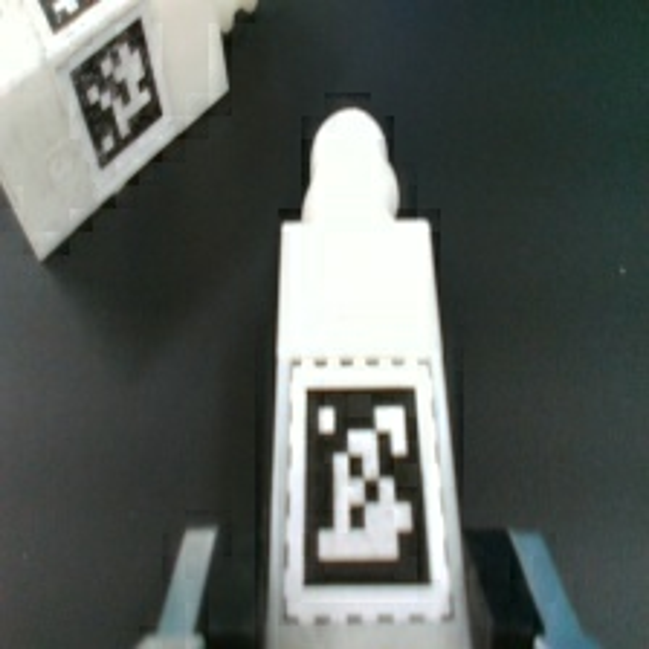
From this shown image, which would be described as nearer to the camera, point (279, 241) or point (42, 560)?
point (42, 560)

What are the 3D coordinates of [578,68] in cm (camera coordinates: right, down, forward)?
(8.5, -4.9, 15.8)

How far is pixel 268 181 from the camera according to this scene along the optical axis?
14.3 cm

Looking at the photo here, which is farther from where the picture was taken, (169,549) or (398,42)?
(398,42)

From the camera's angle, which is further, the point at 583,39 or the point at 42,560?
the point at 583,39

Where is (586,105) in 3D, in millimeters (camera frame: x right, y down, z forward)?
(85, -40, 152)

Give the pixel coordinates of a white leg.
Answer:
[363,349]

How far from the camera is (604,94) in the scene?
0.504ft

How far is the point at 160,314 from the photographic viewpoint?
0.127 metres

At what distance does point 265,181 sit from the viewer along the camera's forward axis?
143 mm

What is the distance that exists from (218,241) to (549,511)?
9.7 centimetres

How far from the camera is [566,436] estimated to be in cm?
11.5

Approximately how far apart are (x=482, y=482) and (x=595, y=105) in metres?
0.090

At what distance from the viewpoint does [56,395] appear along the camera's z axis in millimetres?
119

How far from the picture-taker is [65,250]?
0.135 metres

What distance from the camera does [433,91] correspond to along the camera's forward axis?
15.5cm

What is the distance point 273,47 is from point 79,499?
103 mm

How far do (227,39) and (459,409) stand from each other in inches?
4.34
